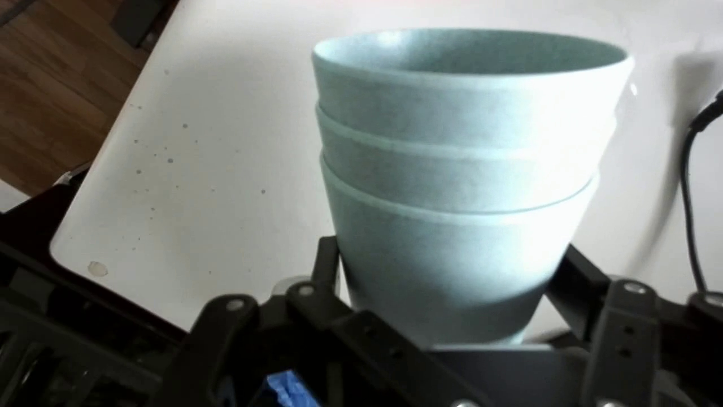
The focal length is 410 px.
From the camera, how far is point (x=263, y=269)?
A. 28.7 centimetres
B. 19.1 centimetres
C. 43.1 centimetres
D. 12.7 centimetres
A.
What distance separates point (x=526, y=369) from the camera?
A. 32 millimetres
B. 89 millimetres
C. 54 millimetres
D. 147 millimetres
B.
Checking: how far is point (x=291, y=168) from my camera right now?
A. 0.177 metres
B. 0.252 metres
B.
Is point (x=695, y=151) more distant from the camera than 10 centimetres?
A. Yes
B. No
A.
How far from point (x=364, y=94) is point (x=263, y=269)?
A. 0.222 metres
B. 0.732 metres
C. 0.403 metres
A.
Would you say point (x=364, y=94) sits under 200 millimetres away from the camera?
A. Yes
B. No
A.
